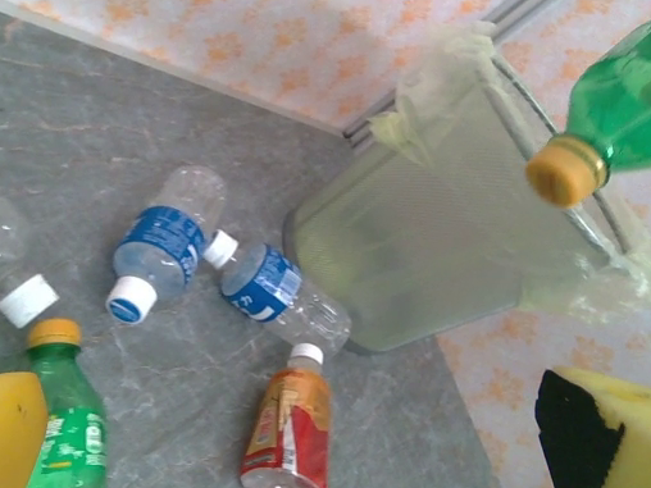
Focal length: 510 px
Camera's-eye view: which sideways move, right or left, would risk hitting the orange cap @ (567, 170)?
right
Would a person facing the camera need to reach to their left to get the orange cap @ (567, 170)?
yes
